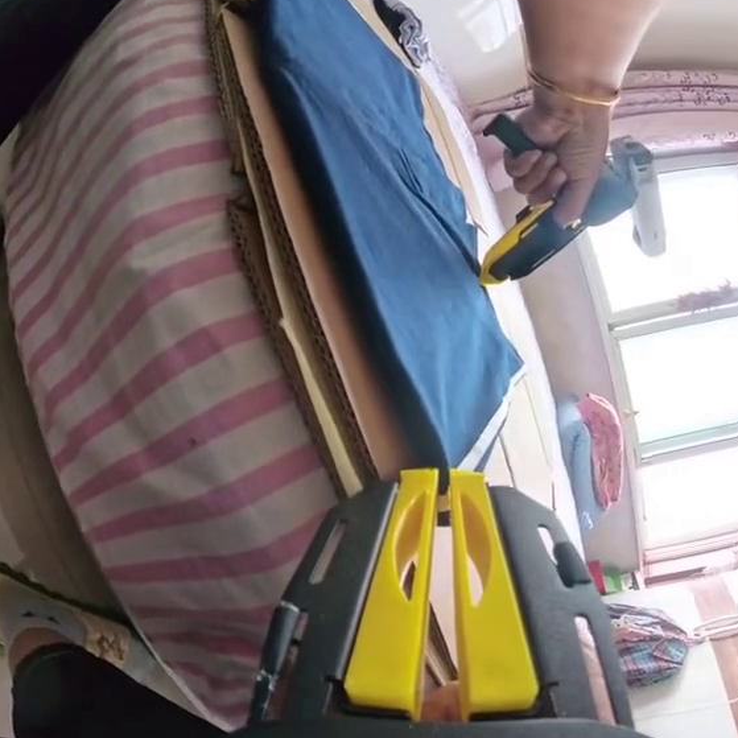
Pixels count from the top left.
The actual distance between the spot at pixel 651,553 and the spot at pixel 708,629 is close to 1.31 metres.
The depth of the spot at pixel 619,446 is 2.27 metres.
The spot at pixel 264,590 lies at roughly 0.26 metres from the camera.
